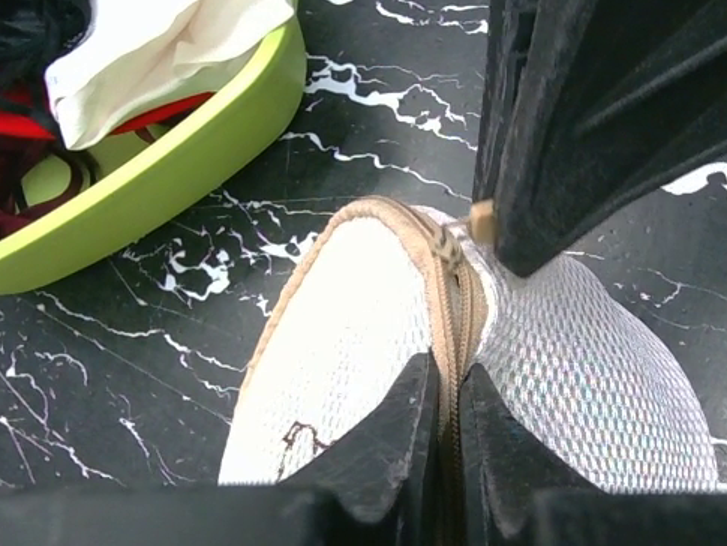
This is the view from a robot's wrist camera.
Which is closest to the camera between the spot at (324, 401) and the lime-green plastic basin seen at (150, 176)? The spot at (324, 401), by the look of it.
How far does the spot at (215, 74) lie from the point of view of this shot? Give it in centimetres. I'd say 33.0 cm.
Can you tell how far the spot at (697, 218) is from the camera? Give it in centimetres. That's 29.7 cm.
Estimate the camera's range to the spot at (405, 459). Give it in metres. Maybe 0.087 m.
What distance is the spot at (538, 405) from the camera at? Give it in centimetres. Roughly 13.9 cm from the viewpoint.
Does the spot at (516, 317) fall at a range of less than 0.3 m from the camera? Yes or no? Yes
